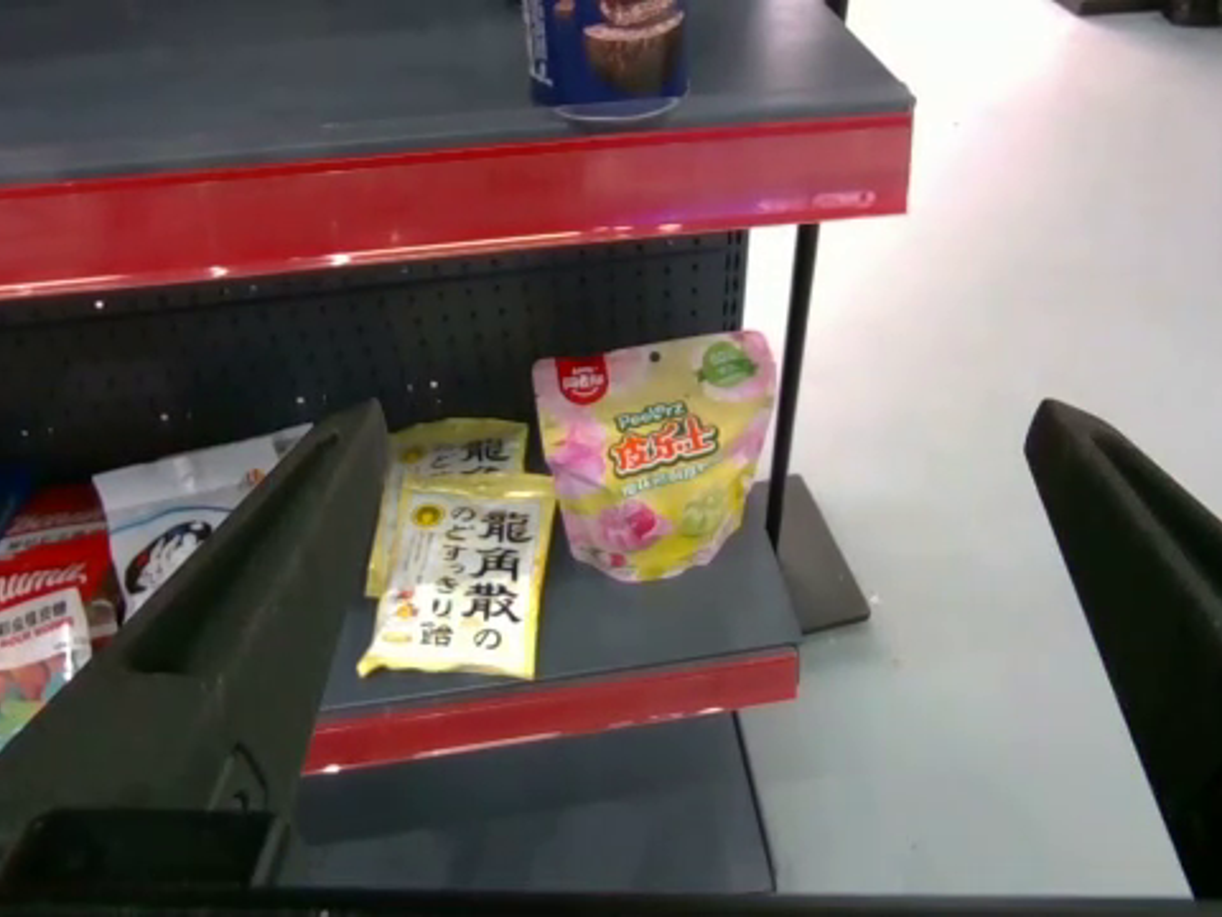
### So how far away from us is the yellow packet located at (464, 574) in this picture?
67.2 cm.

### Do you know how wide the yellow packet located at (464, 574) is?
About 12.0 cm.

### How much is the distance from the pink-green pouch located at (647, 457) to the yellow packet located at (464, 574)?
Around 18.0 cm.

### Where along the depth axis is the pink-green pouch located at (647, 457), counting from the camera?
I'd say 62.2 cm.

